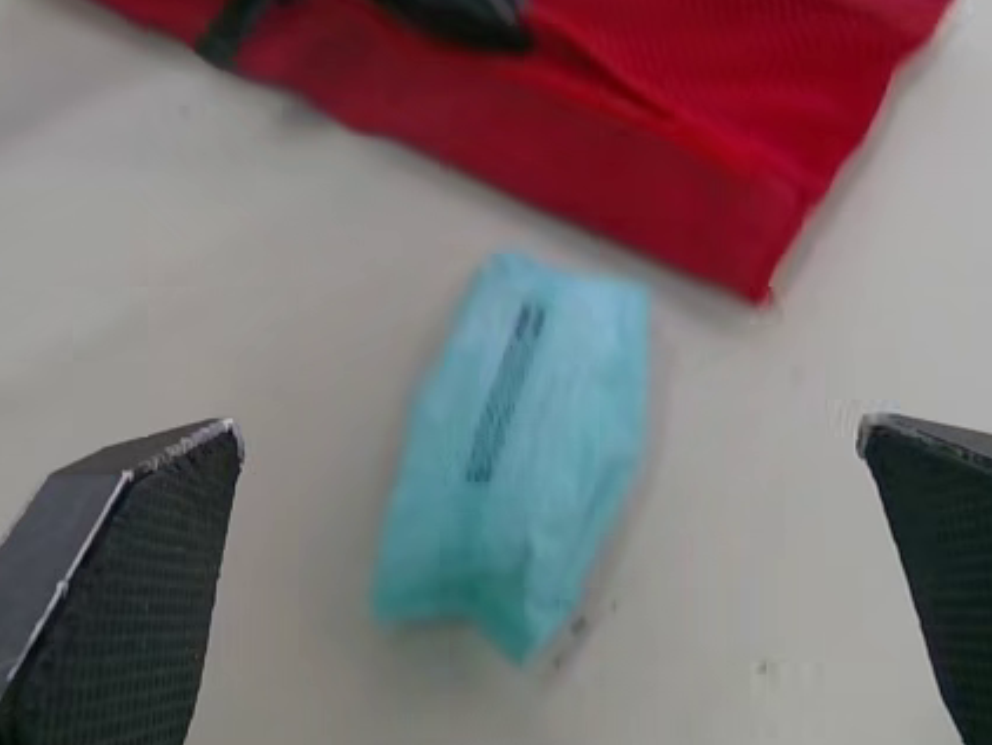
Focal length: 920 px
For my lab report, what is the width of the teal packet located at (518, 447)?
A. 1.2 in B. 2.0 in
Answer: B.
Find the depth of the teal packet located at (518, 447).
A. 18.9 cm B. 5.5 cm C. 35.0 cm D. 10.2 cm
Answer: A.
